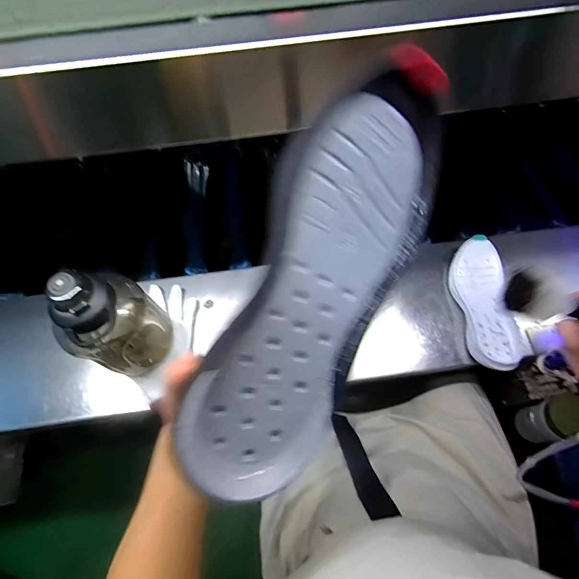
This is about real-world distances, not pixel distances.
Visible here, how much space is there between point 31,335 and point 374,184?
69.2 centimetres

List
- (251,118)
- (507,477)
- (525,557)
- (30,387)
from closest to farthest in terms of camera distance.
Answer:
(525,557)
(507,477)
(30,387)
(251,118)

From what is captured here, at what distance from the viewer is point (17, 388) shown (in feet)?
2.010

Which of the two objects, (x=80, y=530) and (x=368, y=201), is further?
(x=80, y=530)

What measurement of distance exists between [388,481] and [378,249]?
0.308 m

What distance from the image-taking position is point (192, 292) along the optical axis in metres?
0.667

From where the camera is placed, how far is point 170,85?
2.199ft

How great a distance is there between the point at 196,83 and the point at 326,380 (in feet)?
2.189

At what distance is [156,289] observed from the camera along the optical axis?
2.146 feet

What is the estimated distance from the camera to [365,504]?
414 mm

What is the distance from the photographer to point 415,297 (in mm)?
644

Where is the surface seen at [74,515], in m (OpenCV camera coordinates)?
(-0.663, 0.696, 1.097)

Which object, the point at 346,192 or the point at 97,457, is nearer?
the point at 346,192

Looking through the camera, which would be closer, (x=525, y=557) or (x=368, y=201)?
(x=368, y=201)

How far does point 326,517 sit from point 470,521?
162 millimetres

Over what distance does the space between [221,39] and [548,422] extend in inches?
28.07

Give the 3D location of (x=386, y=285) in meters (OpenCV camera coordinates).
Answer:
(0.078, -0.003, 0.285)

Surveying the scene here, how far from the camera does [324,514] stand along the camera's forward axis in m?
0.427

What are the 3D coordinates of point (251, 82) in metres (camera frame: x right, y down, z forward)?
(-0.079, -0.429, 0.738)

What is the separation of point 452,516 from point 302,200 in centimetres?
37.9

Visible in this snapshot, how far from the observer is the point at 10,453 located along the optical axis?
3.201ft

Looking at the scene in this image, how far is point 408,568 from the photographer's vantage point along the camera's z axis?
0.235 m

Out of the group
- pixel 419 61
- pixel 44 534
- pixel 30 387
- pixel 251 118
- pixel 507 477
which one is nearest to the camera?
pixel 419 61
